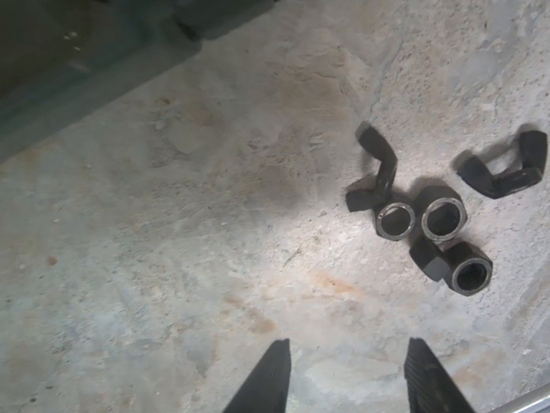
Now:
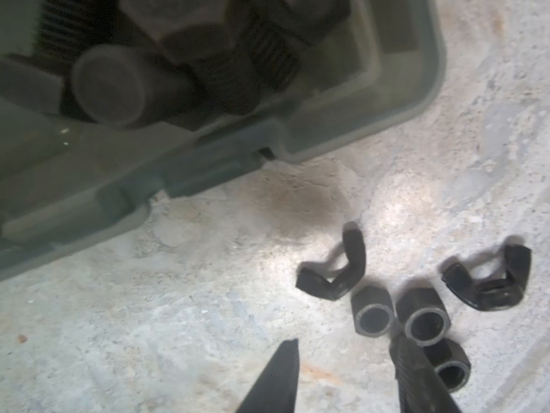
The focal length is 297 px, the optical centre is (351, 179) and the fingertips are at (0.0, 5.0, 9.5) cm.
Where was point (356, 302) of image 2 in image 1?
[375, 204]
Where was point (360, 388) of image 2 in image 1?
[383, 301]
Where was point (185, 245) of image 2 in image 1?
[200, 151]
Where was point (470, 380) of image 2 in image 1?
[492, 287]
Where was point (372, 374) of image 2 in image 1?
[394, 285]
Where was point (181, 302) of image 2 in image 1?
[201, 214]
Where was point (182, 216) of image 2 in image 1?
[194, 119]
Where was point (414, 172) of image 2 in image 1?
[422, 57]
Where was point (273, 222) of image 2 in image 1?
[284, 121]
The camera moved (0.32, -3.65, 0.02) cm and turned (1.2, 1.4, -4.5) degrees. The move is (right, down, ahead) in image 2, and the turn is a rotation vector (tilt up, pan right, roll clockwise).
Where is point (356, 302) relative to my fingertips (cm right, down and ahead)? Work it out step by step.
Match in image 1: (375, 204)
Lens distortion: small
Without the rotation = (375, 204) rotated by (-1.2, -1.4, 4.5) degrees = (365, 212)
Disparity in y = 212 - 302 = -90 px
Pixels from centre = 212 - 179 = 33 px
Depth = (focal length · move down - pixels from centre · move ahead) / disparity = (297 · (-3.65) - 33 · 0.02) / (-90) = (-1084.05 - 0.66) / (-90) = -1084.71 / (-90) = 12.1 cm
Right of the camera ≈ 0.2 cm
Down from the camera ≈ 4.6 cm
From the fingertips = (right, down, depth) - fingertips = (0.2, 4.6, 12.1) - (0.0, 5.0, 9.5) = (0.2, -0.4, 2.6) cm
If I closed now, would that point be between the fingertips? no
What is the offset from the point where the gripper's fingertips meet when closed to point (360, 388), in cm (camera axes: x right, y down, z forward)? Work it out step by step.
Match in image 1: (383, 301)
Lens distortion: small, but non-square pixels can throw off triangulation
Depth ≈ 14.7 cm
Right of the camera ≈ 0.5 cm
Down from the camera ≈ 9.6 cm
From the fingertips = (right, down, depth) - fingertips = (0.5, 9.6, 14.7) - (0.0, 5.0, 9.5) = (0.5, 4.6, 5.2) cm
If I closed now, would that point be between the fingertips? no
